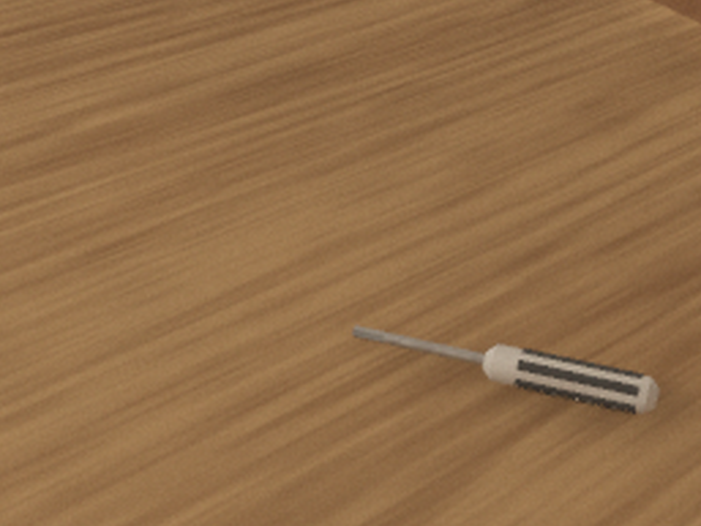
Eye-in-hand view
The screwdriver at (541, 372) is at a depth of 28.7 cm.
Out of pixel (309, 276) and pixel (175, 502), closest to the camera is pixel (175, 502).
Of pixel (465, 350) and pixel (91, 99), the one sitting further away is pixel (91, 99).
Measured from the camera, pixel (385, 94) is 43.1 cm away.
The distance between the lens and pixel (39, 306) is 33.6 cm.
